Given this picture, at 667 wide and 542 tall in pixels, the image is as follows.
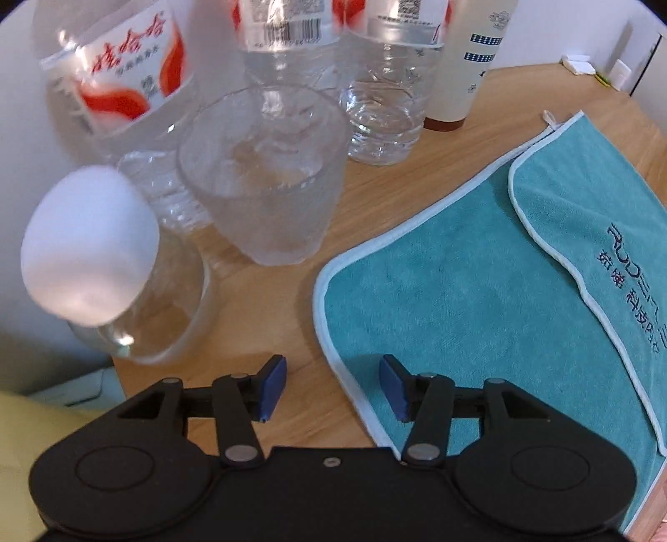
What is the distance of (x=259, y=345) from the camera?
0.180 m

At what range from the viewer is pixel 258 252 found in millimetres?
175

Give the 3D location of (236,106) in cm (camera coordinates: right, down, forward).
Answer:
(-5.1, -9.2, 14.2)

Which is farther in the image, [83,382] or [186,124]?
[83,382]

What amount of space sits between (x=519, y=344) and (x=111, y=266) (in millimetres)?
218

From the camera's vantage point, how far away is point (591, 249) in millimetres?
189

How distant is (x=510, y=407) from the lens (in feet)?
0.253

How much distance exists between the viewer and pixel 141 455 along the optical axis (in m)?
0.048

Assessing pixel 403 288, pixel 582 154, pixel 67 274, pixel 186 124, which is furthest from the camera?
pixel 582 154

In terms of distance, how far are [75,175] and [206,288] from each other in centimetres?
9.7

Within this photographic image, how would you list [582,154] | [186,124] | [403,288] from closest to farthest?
1. [186,124]
2. [403,288]
3. [582,154]

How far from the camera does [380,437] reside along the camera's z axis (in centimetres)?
15.4

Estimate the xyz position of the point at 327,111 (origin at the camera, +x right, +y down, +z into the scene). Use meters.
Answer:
(-0.003, -0.087, 0.147)

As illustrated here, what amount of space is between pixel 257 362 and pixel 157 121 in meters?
0.143

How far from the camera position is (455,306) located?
0.180 meters

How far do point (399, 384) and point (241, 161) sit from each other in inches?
5.00

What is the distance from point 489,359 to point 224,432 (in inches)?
6.24

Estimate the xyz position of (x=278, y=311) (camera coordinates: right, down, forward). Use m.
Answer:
(-0.033, 0.021, 0.189)

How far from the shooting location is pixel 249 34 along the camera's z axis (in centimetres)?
11.9

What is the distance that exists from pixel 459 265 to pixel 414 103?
111 mm

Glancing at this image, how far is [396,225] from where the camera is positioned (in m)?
0.210

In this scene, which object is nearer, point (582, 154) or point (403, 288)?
point (403, 288)

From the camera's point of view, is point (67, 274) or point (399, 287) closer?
point (67, 274)
